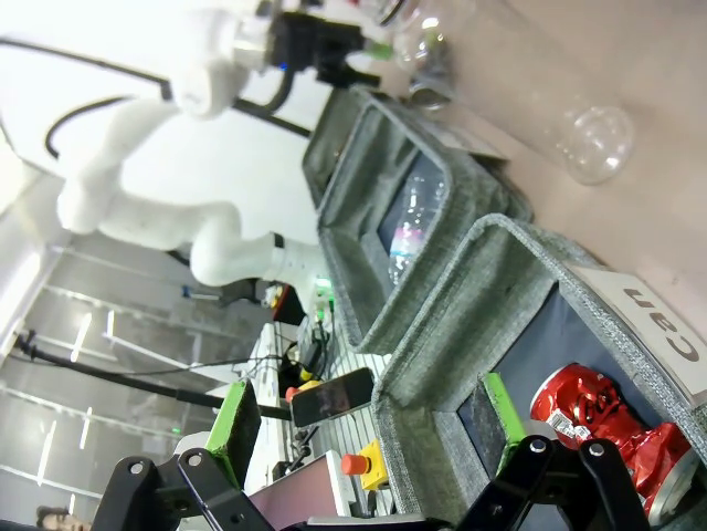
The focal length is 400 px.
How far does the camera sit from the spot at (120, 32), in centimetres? The spot at (120, 32) sits about 102.9 centimetres away.
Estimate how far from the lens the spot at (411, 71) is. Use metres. About 0.238 metres.
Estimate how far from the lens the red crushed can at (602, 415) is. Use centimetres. I'd estimate 20.3 centimetres.
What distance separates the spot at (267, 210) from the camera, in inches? Maybe 66.9 inches.
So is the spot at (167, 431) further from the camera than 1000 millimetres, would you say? Yes
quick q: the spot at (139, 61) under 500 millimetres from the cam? No
